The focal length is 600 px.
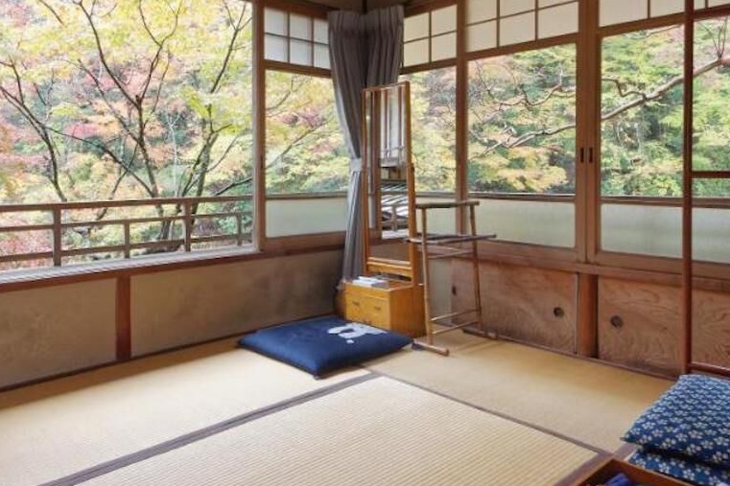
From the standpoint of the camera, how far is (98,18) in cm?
636

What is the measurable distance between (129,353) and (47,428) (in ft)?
3.26

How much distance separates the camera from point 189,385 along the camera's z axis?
132 inches

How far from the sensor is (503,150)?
445 cm

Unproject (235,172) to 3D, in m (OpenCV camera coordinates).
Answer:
(-1.84, -1.02, 8.07)

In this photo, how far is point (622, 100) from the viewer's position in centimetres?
384

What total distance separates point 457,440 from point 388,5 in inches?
137

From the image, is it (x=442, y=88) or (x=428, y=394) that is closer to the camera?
(x=428, y=394)

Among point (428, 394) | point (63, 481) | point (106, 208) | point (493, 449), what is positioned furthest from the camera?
point (106, 208)

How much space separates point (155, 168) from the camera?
7.53 meters

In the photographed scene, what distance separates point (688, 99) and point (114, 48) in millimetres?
6165

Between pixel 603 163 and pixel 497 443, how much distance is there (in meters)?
1.94

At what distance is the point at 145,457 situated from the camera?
2564 millimetres

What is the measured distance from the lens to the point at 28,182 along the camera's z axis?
6.66 metres

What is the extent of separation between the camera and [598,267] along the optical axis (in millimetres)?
3950

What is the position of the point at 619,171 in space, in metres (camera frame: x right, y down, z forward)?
(1.50, -0.48, 3.87)

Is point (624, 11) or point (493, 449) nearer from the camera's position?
point (493, 449)

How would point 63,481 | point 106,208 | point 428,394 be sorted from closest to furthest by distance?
point 63,481 → point 428,394 → point 106,208

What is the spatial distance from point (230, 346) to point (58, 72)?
4482 mm

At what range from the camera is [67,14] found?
20.4 feet

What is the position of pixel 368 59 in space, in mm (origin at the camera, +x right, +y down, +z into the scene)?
(8, -1571, 4912)

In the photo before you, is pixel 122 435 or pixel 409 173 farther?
pixel 409 173

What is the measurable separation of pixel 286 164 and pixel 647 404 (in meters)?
4.68
